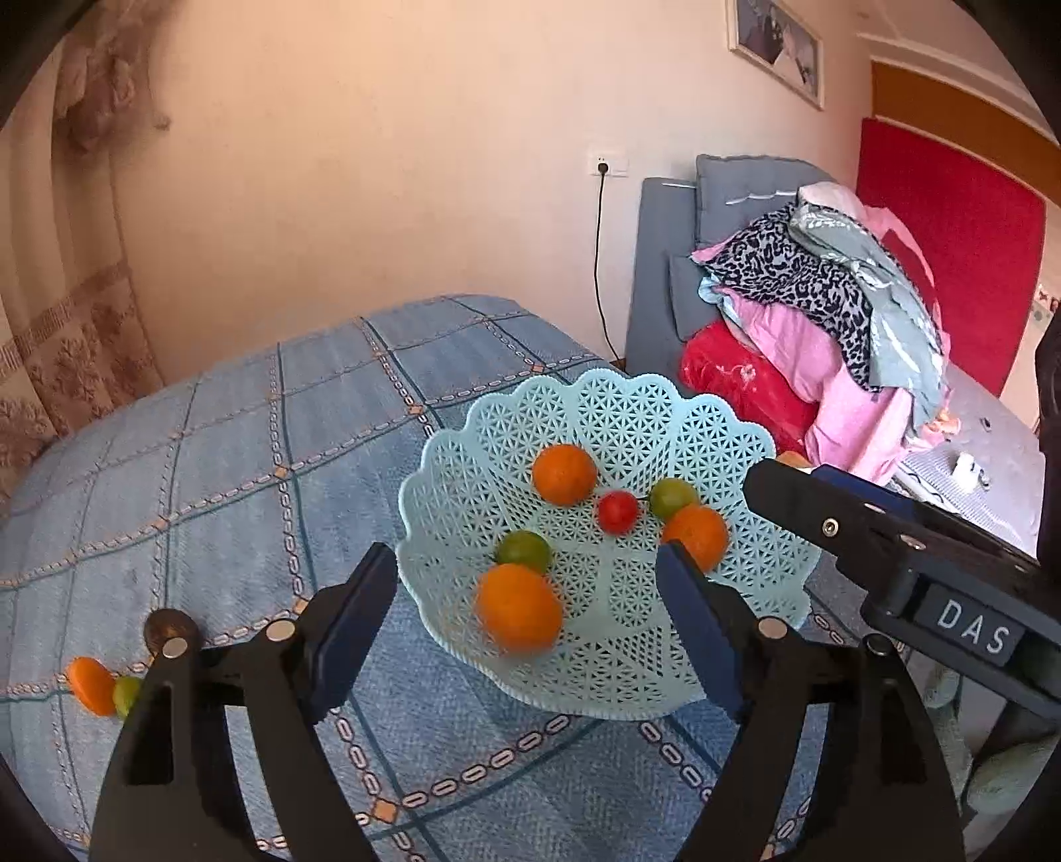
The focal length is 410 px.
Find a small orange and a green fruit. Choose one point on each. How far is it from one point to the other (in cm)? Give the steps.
Small orange: pixel (517, 609), depth ≈ 14.7 cm
Green fruit: pixel (524, 549), depth ≈ 19.8 cm
Gap across the image ≈ 1.1 cm
Depth gap = 19.8 − 14.7 = 5.1 cm
Total distance = √(gap across the image² + depth gap²) = √(1.1² + 5.1²) = 5.2 cm
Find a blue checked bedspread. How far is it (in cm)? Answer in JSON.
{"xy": [241, 489], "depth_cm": 26.8}
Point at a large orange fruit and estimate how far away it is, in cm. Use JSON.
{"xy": [697, 528], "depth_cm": 20.1}
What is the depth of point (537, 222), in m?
1.204
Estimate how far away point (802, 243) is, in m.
1.036
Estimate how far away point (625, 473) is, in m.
0.275
